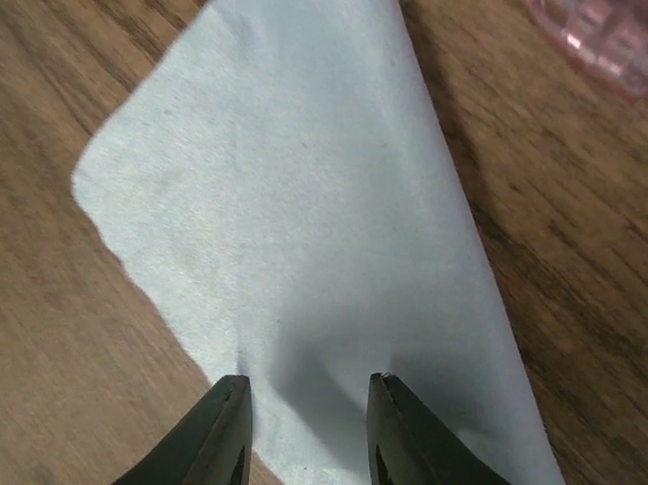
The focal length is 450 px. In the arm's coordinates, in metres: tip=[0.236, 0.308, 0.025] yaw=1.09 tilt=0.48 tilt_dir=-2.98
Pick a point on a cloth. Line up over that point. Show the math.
Cloth: at (270, 187)
Going straight down, the gripper lands at: (323, 382)
Error right in the image ≈ -0.012 m
Error up in the image ≈ 0.045 m
Image right, in the arm's axes = (cos(yaw), sin(yaw)) = (cos(1.09), sin(1.09)) = (0.462, 0.887)
Image up, in the arm's axes = (-sin(yaw), cos(yaw)) = (-0.887, 0.462)
Move = error right × image right + error up × image up = -0.012 × (0.462, 0.887) + 0.045 × (-0.887, 0.462) = (-0.045, 0.010) m
Goal = tip + move = (0.236, 0.308) + (-0.045, 0.010) = (0.191, 0.318) m
Distance to move = √((-0.045)² + 0.010²) = 0.046 m
Lined up to begin with (within 0.02 m)? 0.046 ≥ 0.02, so no
